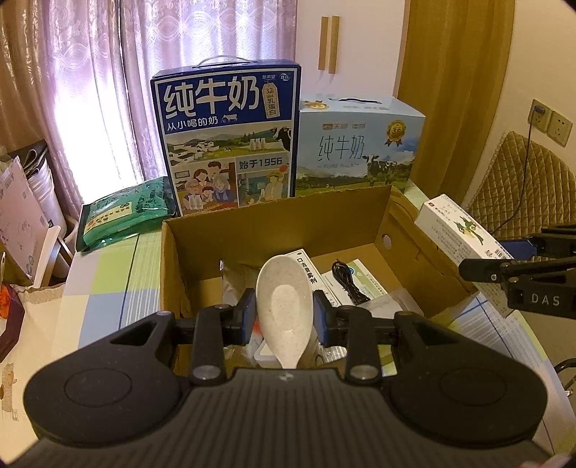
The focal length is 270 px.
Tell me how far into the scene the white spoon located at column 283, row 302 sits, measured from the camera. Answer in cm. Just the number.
15.4

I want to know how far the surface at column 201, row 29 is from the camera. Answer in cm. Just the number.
94.3

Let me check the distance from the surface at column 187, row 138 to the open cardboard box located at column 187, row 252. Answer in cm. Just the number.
18.0

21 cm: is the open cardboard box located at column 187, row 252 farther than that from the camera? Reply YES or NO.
YES

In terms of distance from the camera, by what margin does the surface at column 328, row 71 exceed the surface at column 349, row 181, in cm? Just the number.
31.2

